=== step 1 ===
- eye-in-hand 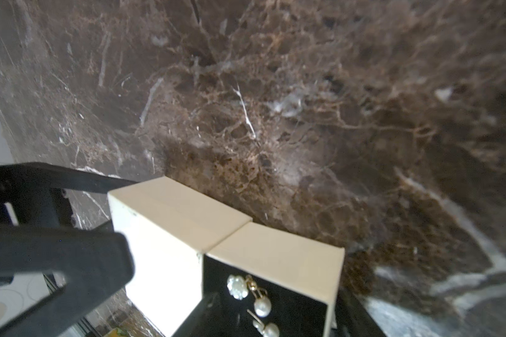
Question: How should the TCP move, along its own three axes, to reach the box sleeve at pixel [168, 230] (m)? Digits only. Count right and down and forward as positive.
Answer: (-0.053, -0.025, 0.016)

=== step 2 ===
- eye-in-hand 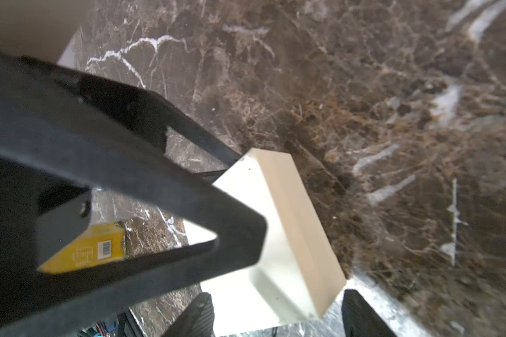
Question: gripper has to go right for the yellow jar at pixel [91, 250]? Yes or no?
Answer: no

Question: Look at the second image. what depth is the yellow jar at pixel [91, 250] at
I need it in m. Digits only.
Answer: 0.265

